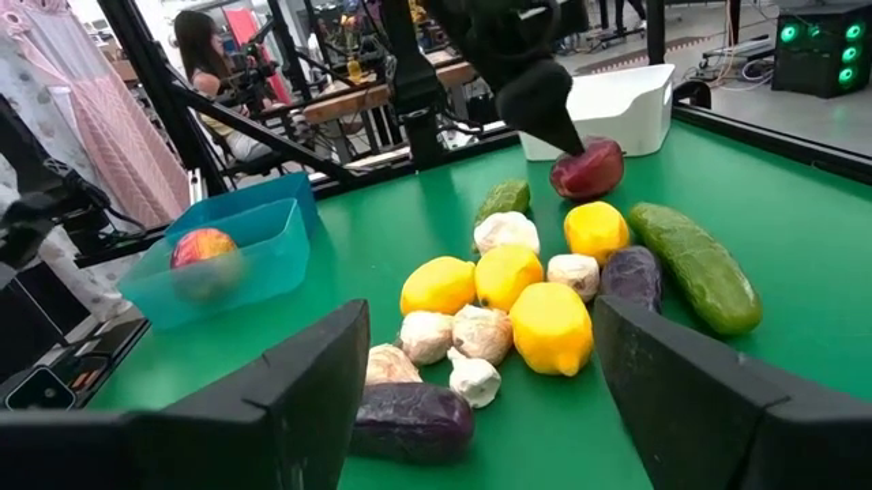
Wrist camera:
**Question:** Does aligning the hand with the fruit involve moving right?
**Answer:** Yep

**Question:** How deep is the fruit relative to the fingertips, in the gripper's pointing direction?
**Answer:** Around 0.379 metres

